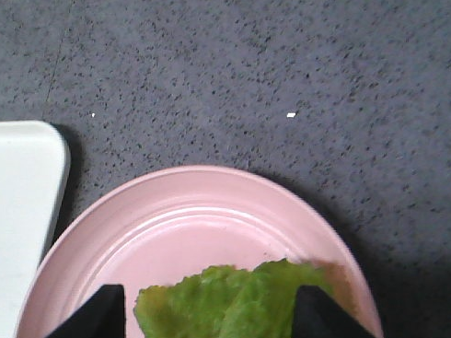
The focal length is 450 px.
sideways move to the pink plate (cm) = left by 2
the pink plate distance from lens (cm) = 27
